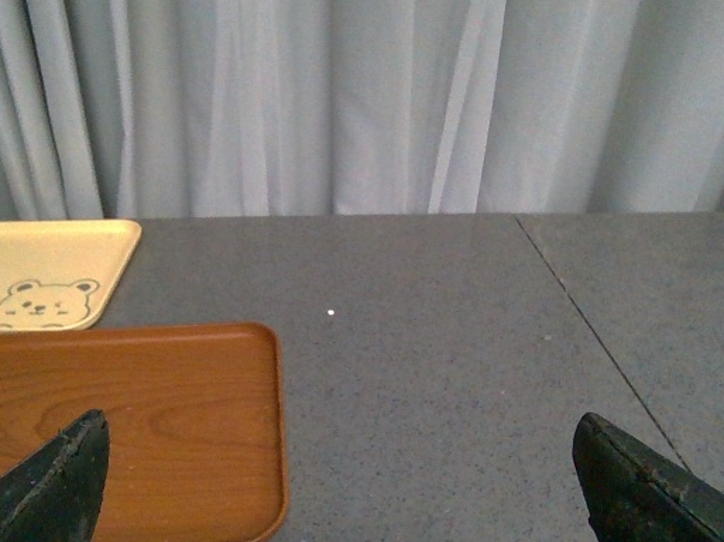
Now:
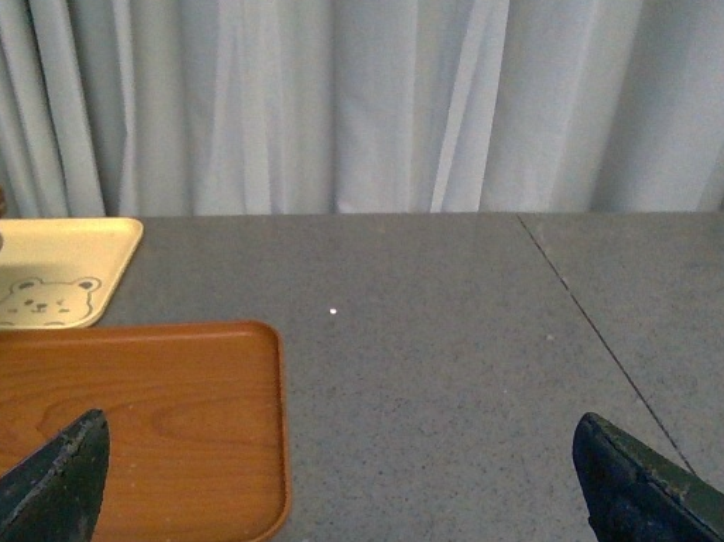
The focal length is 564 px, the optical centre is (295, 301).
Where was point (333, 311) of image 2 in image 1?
[331, 312]
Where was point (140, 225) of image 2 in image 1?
[138, 227]
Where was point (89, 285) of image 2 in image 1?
[87, 287]
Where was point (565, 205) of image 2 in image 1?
[562, 206]
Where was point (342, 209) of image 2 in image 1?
[340, 211]
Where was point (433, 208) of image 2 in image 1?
[431, 209]
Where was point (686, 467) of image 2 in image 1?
[684, 467]
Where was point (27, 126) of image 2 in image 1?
[25, 129]
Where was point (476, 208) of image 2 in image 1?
[473, 209]
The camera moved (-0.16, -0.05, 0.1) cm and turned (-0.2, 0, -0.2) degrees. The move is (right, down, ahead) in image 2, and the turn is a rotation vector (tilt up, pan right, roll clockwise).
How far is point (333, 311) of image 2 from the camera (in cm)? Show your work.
Match in image 1: (331, 312)
Lens distortion: small
Corrected for the turn = (331, 312) rotated by (0.2, 0, 0.2) degrees = (331, 310)
Shift in x = 331 - 333 = -2 px, too small to triangulate
Estimated depth ≈ 55.0 cm
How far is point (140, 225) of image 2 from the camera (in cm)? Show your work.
Match in image 1: (138, 227)
Lens distortion: small
Corrected for the turn = (138, 227) rotated by (0.2, 0, 0.2) degrees = (138, 224)
Shift in x = 138 - 140 = -2 px, too small to triangulate
Estimated depth ≈ 69.3 cm
